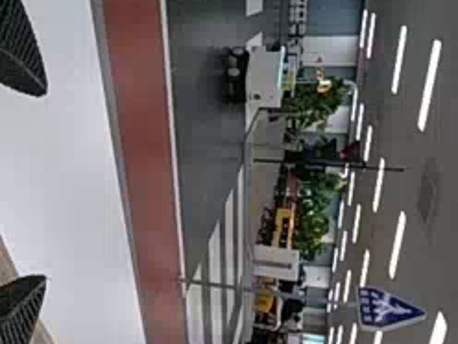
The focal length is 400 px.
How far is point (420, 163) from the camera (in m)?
5.96
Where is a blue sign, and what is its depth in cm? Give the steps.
Location: (388, 313)
Opposite edges: (359, 308), (421, 308)
Apparent span = 421 - 359 = 62 px
Real span: about 47.0 cm
Distance = focal length * real span / apparent span = 400 * 47.0 / 62 = 303.2 cm
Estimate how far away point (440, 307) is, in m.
4.70
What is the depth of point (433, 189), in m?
5.32
